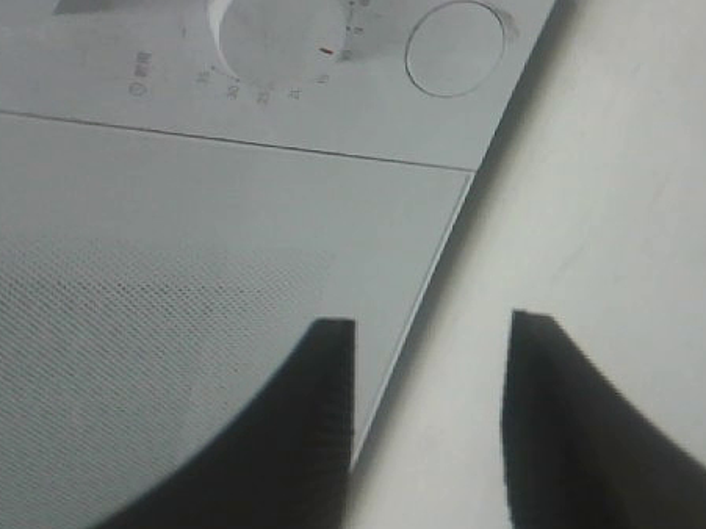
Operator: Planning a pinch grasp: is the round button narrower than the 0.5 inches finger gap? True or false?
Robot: false
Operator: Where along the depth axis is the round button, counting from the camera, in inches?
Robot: 10.3 inches
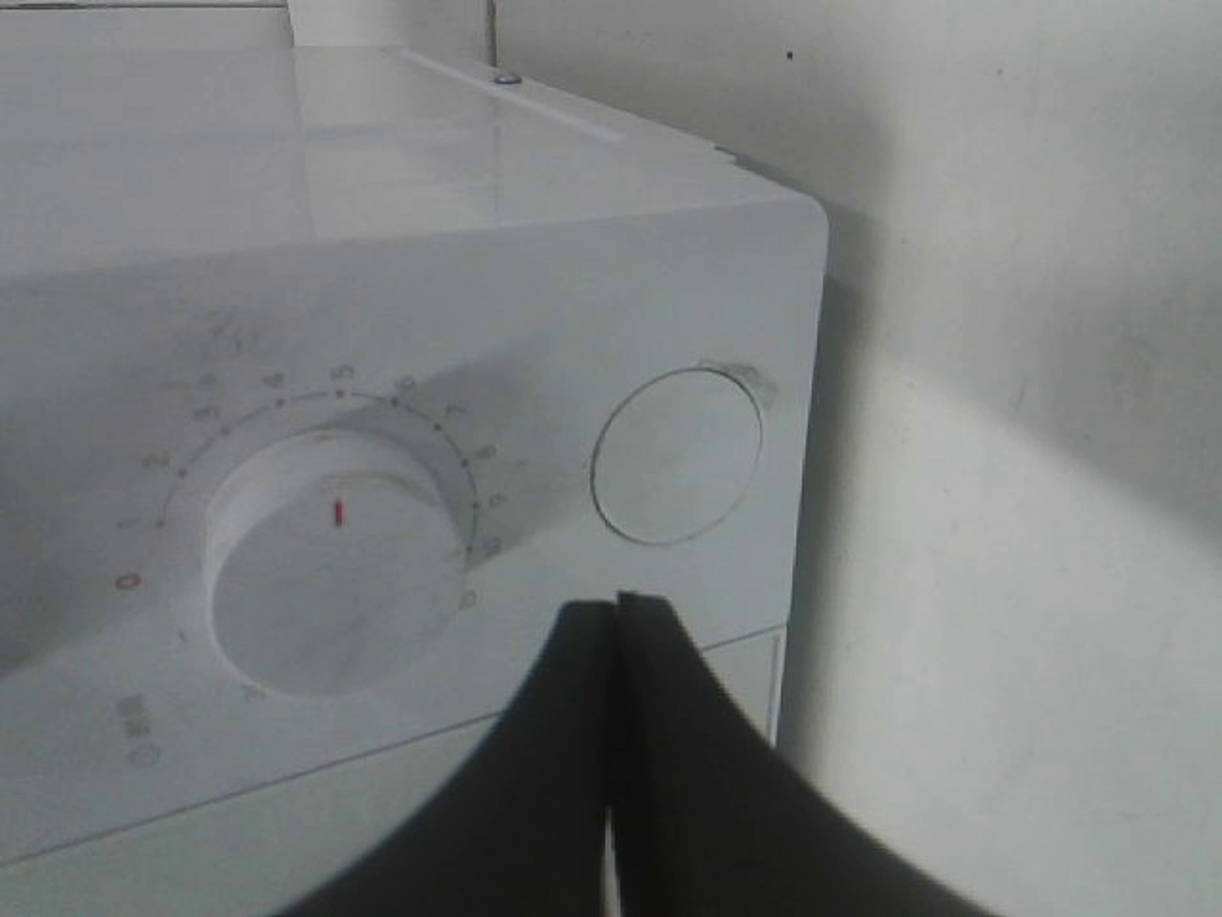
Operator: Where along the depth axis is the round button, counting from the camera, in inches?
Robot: 6.8 inches
